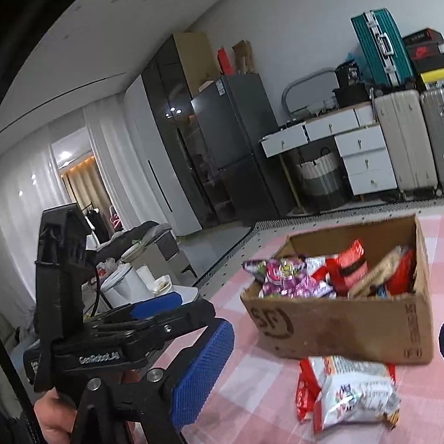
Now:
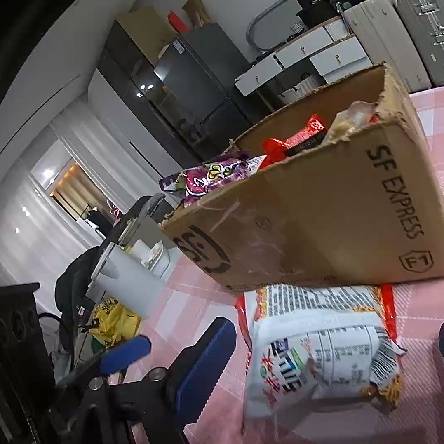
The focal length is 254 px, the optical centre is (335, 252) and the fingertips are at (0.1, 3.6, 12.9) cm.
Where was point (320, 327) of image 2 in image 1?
[366, 381]
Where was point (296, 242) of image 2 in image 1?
[349, 334]
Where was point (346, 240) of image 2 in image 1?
[378, 338]
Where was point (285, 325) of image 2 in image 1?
[348, 378]
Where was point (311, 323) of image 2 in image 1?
[361, 378]
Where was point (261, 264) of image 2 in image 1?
[317, 340]
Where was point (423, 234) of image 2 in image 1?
[419, 341]
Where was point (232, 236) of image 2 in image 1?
[308, 322]
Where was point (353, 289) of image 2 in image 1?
[375, 364]
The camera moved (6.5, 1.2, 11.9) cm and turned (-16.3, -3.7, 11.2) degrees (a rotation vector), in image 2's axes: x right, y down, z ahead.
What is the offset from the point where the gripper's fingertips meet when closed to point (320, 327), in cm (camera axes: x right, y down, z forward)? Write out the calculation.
Match in image 1: (366, 381)
Lens distortion: too large to triangulate
Depth by eye ≈ 11.3 cm
Right of the camera = (x - centre x) * depth / focal length = (320 - 335) * 11.3 / 254 = -0.7 cm
Down from the camera = (y - centre y) * depth / focal length = (327 - 252) * 11.3 / 254 = 3.3 cm
From the fingertips = (right, down, depth) - fingertips = (-0.7, 3.3, 11.3) - (0.1, 3.6, 12.9) = (-0.8, -0.3, -1.6) cm
Is that point where the fingertips would close? yes
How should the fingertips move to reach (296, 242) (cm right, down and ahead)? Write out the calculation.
Match in image 1: (349, 334)
Lens distortion: small
Without the rotation = (349, 334) rotated by (16.3, 3.7, -11.2) degrees = (373, 254)
Shift in x = 373 - 296 = 77 px
Pixels from centre = 373 - 335 = 38 px
Depth = (focal length * move right - pixels from centre * move ahead) / shift = (254 * 6.5 - 38 * 11.9) / 77 = (1651 - 452.2) / 77 = 1198.8 / 77 = 15.6 cm
Right of the camera = (x - centre x) * depth / focal length = (296 - 335) * 15.6 / 254 = -2.4 cm
Down from the camera = (y - centre y) * depth / focal length = (242 - 252) * 15.6 / 254 = -0.6 cm
From the fingertips = (right, down, depth) - fingertips = (-2.4, -0.6, 15.6) - (0.1, 3.6, 12.9) = (-2.5, -4.2, 2.7) cm
Is that point where the fingertips would close? no
